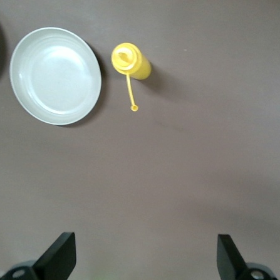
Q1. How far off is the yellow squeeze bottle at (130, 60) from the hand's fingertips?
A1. about 29.0 cm

